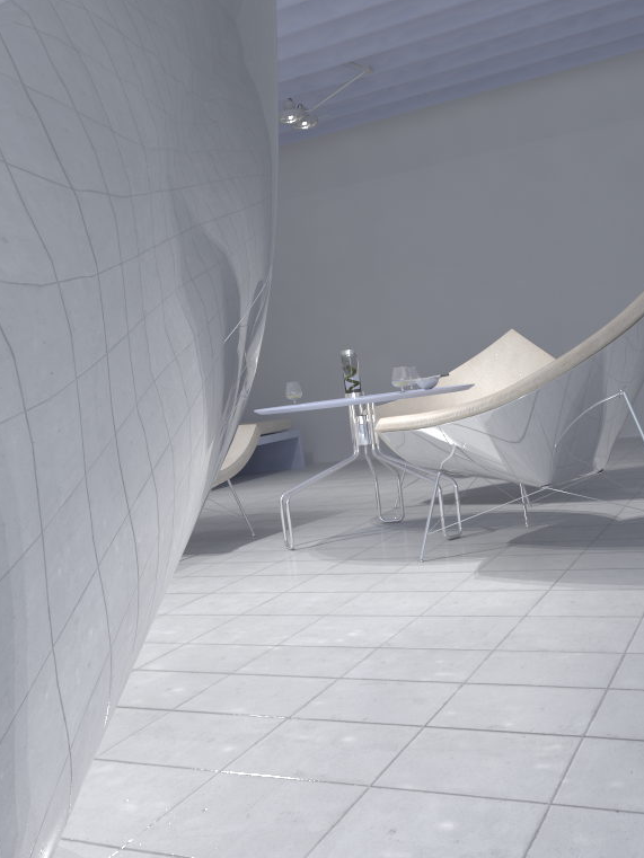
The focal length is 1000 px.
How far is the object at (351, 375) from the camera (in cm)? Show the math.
Edges: (347, 349), (354, 396)
Actual size ≈ 18.3 cm
Apparent size = √((354 - 347)² + (396 - 349)²) = 48 px
Distance from the camera = focal length · actual size / apparent size = 1000 · 18.3 / 48 = 381.2 cm
